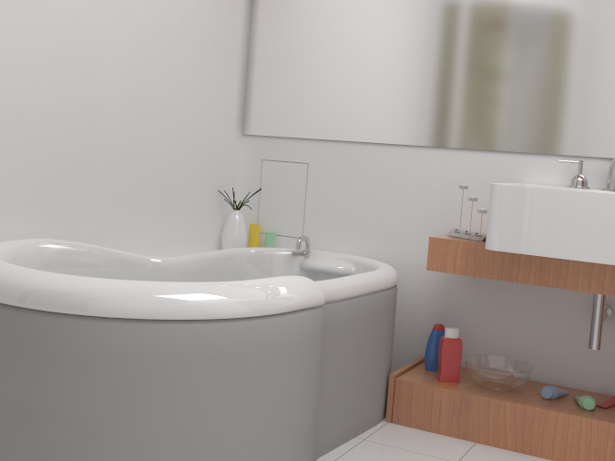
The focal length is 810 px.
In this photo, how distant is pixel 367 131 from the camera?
3.39 m

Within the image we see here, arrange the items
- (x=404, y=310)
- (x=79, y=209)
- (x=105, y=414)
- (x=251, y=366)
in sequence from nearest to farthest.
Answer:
1. (x=105, y=414)
2. (x=251, y=366)
3. (x=79, y=209)
4. (x=404, y=310)

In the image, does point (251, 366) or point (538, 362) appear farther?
point (538, 362)

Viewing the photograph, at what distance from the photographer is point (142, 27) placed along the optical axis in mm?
2965

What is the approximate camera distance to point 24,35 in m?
2.47

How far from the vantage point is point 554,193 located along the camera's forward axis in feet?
8.33

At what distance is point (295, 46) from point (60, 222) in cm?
137

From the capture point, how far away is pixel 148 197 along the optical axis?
3.11 meters

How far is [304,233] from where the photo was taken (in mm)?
3561

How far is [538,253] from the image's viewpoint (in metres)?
2.57

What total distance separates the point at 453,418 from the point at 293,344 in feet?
3.66

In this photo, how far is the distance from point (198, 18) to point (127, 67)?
1.61 ft

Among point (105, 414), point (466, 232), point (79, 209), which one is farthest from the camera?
point (466, 232)

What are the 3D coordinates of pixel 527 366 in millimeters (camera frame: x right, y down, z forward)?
(820, 508, 3039)

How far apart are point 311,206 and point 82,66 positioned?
122 centimetres

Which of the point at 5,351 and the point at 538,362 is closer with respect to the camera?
the point at 5,351

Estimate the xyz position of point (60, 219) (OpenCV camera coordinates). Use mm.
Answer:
(-828, -39, 2706)

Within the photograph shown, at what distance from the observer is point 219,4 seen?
11.1 feet

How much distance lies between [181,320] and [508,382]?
4.92 feet

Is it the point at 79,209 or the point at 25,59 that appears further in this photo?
the point at 79,209

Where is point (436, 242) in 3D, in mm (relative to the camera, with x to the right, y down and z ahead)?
(466, 44, 2916)

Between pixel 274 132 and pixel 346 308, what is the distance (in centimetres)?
118

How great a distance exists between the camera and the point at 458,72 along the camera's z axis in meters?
3.20
